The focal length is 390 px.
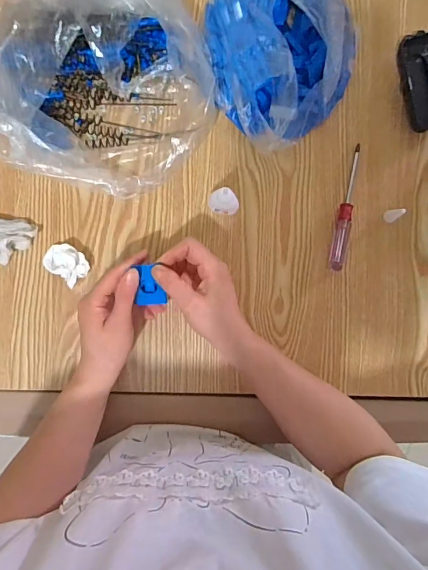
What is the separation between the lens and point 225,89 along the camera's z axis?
0.449m

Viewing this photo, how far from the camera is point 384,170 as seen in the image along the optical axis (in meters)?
0.477

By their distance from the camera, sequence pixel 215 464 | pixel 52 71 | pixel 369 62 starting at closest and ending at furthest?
pixel 215 464
pixel 52 71
pixel 369 62

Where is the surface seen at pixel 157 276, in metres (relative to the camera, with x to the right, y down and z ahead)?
(-0.055, -0.009, 0.387)

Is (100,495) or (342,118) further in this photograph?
(342,118)

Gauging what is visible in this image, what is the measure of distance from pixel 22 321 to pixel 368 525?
40.4cm

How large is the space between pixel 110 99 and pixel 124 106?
1.8cm

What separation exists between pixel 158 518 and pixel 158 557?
31mm

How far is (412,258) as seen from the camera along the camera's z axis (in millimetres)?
476

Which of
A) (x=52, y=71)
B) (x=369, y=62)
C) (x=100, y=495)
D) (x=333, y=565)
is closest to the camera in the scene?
(x=333, y=565)

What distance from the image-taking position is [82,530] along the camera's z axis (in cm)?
29.4

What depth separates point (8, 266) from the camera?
1.493 feet

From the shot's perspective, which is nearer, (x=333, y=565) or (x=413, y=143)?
(x=333, y=565)

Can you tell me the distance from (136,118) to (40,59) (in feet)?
0.371

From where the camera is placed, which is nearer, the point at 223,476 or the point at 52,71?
the point at 223,476

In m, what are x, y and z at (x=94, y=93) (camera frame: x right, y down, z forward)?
(-0.140, -0.226, 0.464)

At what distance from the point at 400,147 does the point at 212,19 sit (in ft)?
0.875

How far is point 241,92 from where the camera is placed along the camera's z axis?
1.452ft

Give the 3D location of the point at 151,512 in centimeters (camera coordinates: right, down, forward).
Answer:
(-5.0, 18.3, 31.6)

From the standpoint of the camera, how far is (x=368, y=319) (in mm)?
471

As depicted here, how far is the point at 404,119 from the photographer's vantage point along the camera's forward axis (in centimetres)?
47.5

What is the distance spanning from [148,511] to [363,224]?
38.0 cm

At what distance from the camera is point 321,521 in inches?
12.58
